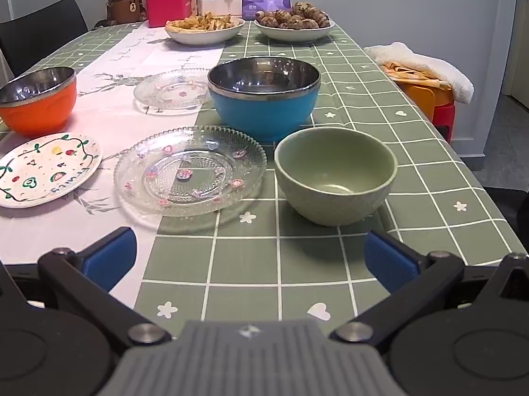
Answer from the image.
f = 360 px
Prompt: On the image's horizontal axis, does the pale green bowl at (334, 174) fall left or right of the pink box at (166, 4)?
Response: right

Prompt: Which way must the pale green bowl at (334, 174) move to reach the orange bowl at (35, 104), left or right?
Response: left

Prompt: vertically in the picture, does the pink box at (166, 4) go down or up to reach the orange bowl at (35, 104)?
Response: down

Prompt: Would getting the pink box at (166, 4) to the blue bowl at (263, 98) involve moving it closer to the camera or farther from the camera?
Response: closer

Prompt: Say whether the pale green bowl at (334, 174) appears up or down from the orange bowl at (35, 104) in the image.
Response: down

Prompt: Would carrying the orange bowl at (35, 104) to the pink box at (166, 4) move it farther from the camera or closer to the camera?
Response: farther

